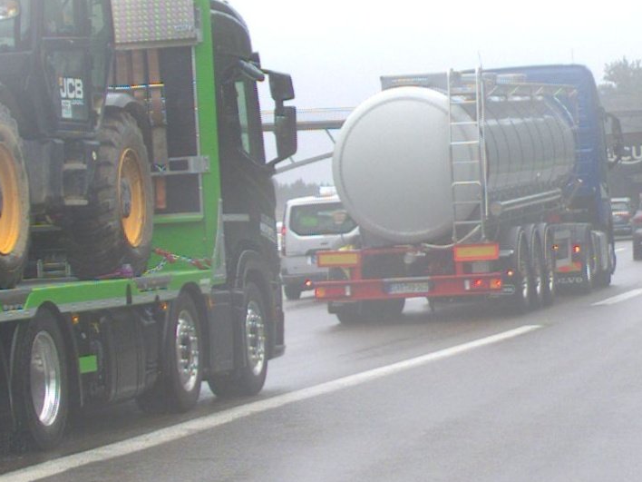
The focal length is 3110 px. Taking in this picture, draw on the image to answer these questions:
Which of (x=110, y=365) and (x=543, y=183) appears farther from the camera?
(x=543, y=183)

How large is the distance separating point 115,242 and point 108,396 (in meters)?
1.22

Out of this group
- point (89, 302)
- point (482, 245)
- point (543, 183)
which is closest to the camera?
point (89, 302)

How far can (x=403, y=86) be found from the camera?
130 ft

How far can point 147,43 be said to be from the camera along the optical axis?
938 inches

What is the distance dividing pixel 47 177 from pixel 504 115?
20.0 m

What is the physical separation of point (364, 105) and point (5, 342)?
21.4 m

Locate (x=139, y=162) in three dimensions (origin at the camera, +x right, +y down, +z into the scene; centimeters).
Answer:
(-127, -55, 2185)

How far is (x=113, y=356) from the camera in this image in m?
20.6

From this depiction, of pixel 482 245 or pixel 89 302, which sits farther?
pixel 482 245

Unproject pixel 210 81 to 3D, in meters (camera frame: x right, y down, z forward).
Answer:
(-0.84, -1.20, 23.61)

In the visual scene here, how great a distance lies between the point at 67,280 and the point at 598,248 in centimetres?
2675

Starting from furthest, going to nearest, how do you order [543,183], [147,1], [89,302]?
[543,183] > [147,1] > [89,302]

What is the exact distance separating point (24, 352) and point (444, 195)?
21.2 m

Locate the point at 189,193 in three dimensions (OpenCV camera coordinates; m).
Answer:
(-1.00, -0.36, 23.72)

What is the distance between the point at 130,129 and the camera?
21.5m

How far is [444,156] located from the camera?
39267 mm

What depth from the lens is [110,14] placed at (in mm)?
20926

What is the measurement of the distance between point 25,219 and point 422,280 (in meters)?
19.9

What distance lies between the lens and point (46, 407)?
19.0m

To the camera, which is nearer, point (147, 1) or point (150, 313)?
point (150, 313)

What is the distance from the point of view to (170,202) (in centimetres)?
2224

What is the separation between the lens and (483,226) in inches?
1550
